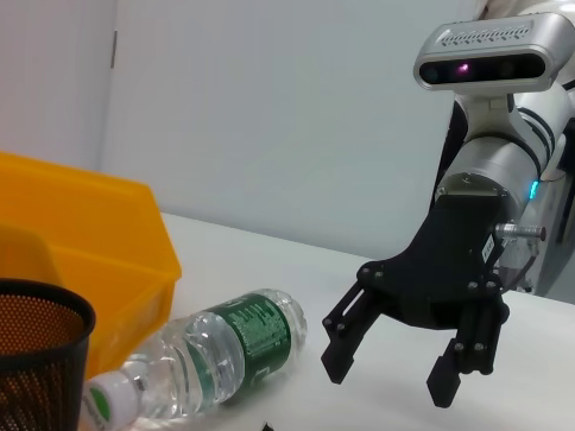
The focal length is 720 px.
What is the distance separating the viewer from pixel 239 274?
719 millimetres

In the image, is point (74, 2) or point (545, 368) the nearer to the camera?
point (545, 368)

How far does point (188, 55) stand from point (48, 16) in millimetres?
176

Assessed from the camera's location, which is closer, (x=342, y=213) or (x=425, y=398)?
(x=425, y=398)

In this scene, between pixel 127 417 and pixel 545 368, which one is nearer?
pixel 127 417

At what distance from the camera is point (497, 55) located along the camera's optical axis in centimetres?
44.5

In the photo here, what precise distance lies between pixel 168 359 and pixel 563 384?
346 mm

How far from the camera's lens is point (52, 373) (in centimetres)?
32.4

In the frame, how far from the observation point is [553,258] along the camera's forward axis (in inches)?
77.76

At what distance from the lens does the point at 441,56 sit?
47.2cm

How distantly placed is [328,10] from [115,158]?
311 millimetres

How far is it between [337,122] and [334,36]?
0.097m

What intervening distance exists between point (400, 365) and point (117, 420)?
0.849 feet

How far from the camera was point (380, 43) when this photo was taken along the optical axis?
793 millimetres

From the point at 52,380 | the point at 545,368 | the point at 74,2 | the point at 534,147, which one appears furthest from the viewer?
the point at 74,2

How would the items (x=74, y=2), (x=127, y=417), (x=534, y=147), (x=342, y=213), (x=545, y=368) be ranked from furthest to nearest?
(x=342, y=213)
(x=74, y=2)
(x=545, y=368)
(x=534, y=147)
(x=127, y=417)

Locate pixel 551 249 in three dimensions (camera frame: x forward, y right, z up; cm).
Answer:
(197.2, 72.3, -9.4)

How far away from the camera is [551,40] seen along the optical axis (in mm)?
434

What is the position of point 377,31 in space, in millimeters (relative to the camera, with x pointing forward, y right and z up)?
(790, 99, 203)

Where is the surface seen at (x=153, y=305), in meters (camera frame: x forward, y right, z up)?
(0.508, -0.092, -0.063)

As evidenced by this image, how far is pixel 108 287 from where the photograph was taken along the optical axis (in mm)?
538

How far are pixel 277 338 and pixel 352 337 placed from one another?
0.297ft

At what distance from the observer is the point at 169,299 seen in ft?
1.749
